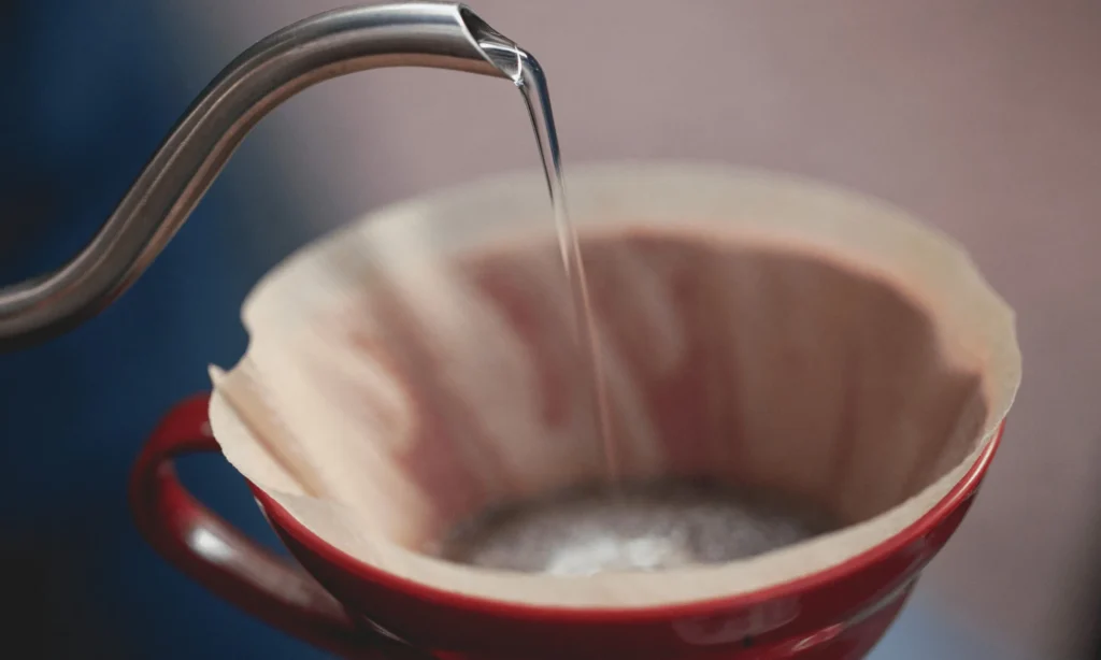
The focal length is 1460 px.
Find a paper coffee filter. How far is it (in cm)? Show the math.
Pixel: (684, 344)
Opposite edges: (216, 388), (1014, 344)
Span in pixels = √((1014 − 216)² + (388 − 344)²) = 799 px
Real span ≈ 12.0 cm
Depth = focal length × real span ÷ span in pixels = 1460 × 12.0 ÷ 799 = 21.9 cm
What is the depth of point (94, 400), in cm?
21.3
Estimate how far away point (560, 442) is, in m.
0.234
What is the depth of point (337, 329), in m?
0.211
